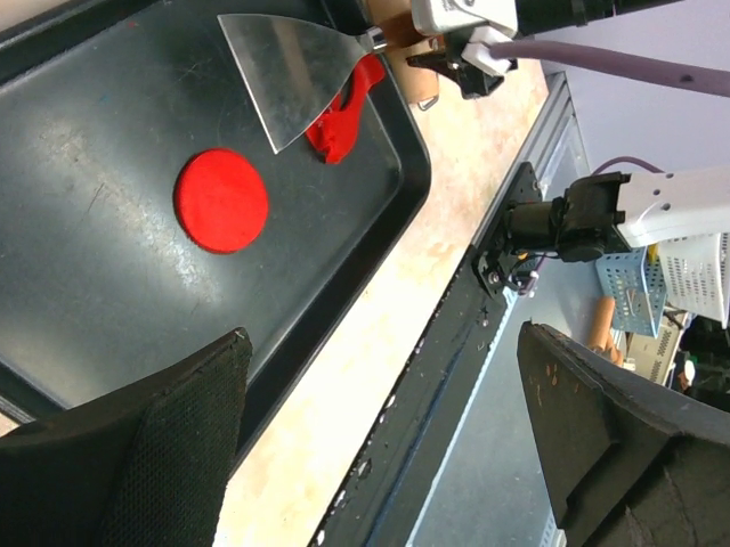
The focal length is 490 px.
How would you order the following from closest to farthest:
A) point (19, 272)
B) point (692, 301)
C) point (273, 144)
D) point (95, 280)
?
point (19, 272), point (95, 280), point (273, 144), point (692, 301)

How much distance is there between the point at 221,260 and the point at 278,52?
152mm

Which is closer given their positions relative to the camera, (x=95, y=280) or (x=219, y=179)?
(x=95, y=280)

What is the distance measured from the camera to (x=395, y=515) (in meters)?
0.459

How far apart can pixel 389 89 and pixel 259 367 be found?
0.247m

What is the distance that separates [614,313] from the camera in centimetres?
92.7

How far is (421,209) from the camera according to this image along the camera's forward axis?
485mm

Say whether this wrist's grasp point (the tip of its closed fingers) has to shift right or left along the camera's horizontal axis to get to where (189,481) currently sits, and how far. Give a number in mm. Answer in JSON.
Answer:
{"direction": "left", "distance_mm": 43}

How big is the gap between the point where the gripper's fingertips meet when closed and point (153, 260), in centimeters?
19.1

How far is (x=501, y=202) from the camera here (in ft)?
1.986

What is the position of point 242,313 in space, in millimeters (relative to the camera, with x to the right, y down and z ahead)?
(-81, 27, 333)

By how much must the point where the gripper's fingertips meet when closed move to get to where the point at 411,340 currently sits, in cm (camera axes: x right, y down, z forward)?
(3.7, 4.5, 32.9)

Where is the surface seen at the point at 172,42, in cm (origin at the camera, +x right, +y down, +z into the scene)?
(-11.2, -13.5, 29.2)

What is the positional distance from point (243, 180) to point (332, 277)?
107mm

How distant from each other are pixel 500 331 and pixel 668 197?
24.2cm

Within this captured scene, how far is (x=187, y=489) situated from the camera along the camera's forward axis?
9.9cm

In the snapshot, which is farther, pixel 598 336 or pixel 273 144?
pixel 598 336

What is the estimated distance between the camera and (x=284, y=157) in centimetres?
35.6

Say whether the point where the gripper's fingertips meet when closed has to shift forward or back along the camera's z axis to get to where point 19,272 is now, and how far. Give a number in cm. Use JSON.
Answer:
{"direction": "forward", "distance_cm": 9.1}

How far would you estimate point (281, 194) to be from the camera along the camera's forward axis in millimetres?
355

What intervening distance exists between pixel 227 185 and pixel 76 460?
0.269 metres

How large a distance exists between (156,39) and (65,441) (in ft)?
0.915

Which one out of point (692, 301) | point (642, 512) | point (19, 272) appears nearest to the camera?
point (642, 512)

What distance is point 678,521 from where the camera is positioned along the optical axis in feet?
0.225

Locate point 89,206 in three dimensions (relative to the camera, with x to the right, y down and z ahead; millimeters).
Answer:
(-142, -35, 261)

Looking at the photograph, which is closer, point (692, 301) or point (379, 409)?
point (379, 409)

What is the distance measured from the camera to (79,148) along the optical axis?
0.257 meters
